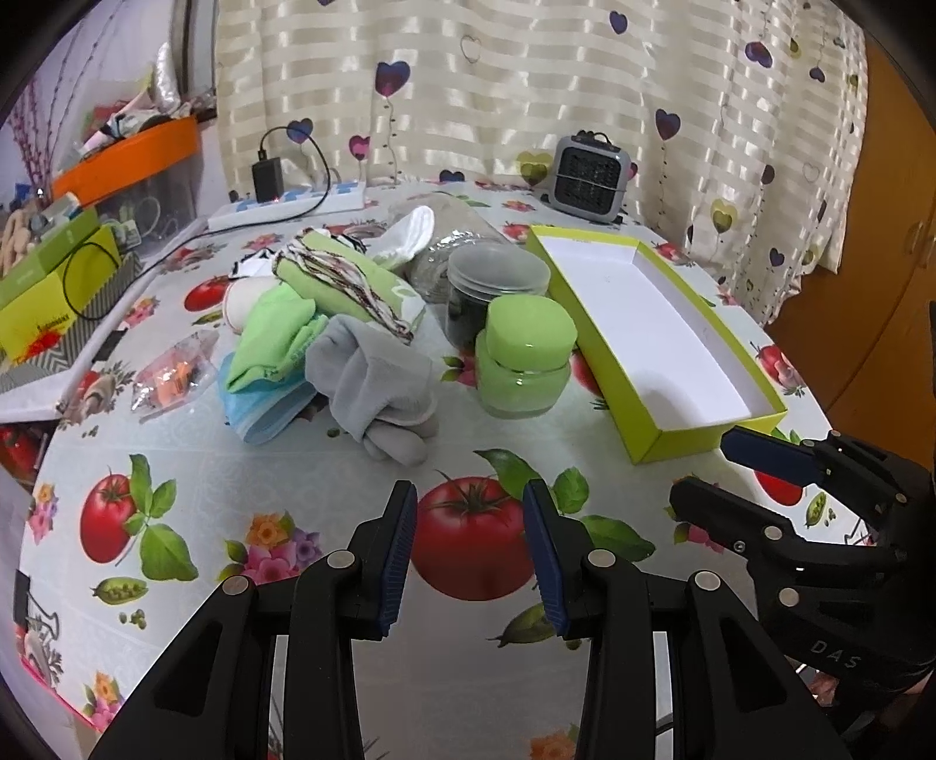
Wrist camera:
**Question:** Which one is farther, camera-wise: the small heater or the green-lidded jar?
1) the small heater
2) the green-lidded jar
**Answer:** 1

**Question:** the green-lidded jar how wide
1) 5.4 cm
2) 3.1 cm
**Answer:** 1

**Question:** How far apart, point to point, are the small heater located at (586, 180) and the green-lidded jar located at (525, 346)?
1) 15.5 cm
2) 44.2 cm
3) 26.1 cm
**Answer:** 2

